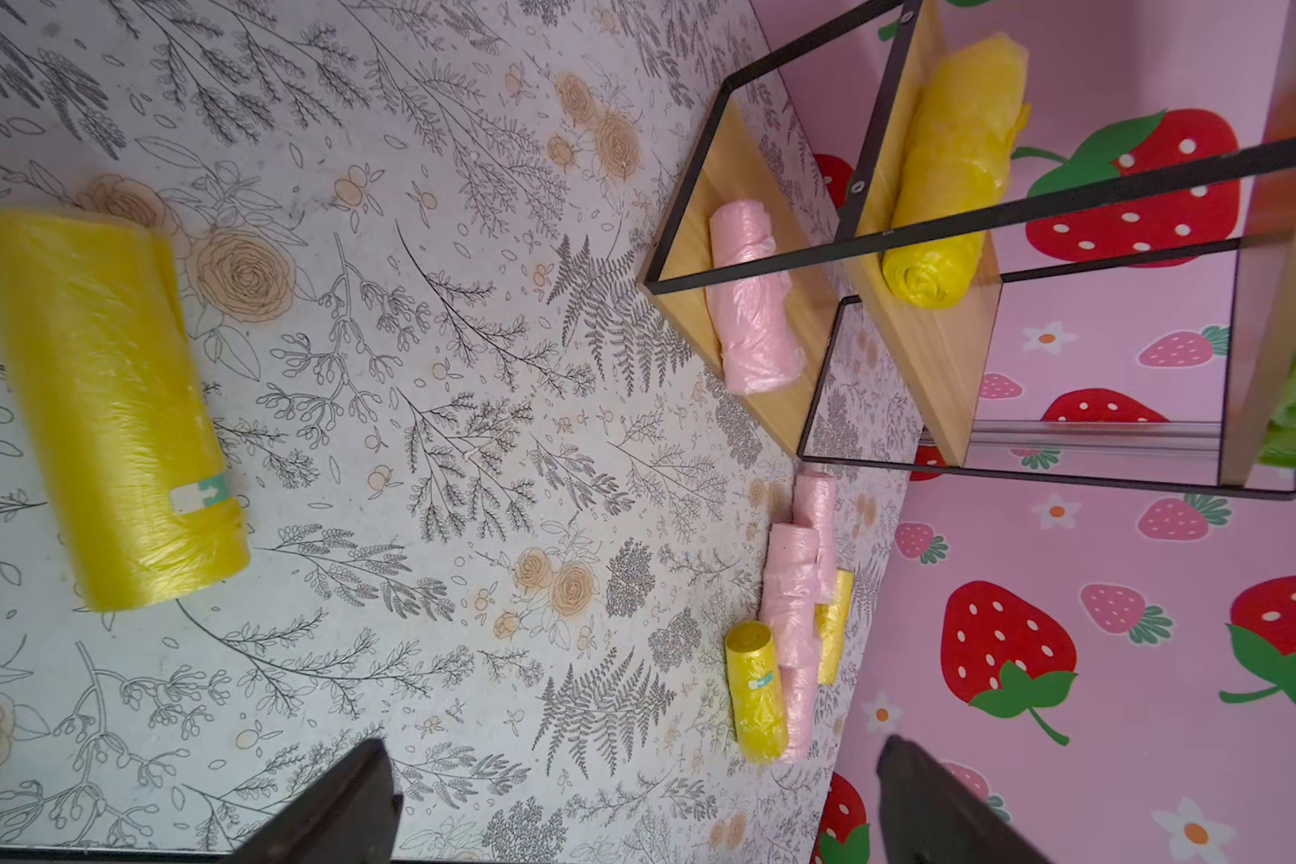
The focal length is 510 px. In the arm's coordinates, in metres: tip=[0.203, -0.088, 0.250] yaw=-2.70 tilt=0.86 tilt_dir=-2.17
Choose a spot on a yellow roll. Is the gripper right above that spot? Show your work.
Yellow roll: pixel (74, 275)
Going straight down, the gripper lands at: (316, 547)
Error right in the picture ≈ -0.076 m
Error up in the picture ≈ 0.107 m
Picture right, in the arm's axes = (cos(yaw), sin(yaw)) = (cos(-2.70), sin(-2.70)) = (-0.904, -0.427)
Picture up, in the arm's axes = (-sin(yaw), cos(yaw)) = (0.427, -0.904)
Move = error right × picture right + error up × picture up = -0.076 × (-0.904, -0.427) + 0.107 × (0.427, -0.904) = (0.114, -0.064) m
Goal = tip + move = (0.203, -0.088) + (0.114, -0.064) = (0.317, -0.152) m
Distance to move = √(0.114² + (-0.064)²) = 0.131 m
Lined up (within 0.02 m)? 0.131 ≥ 0.02, so no
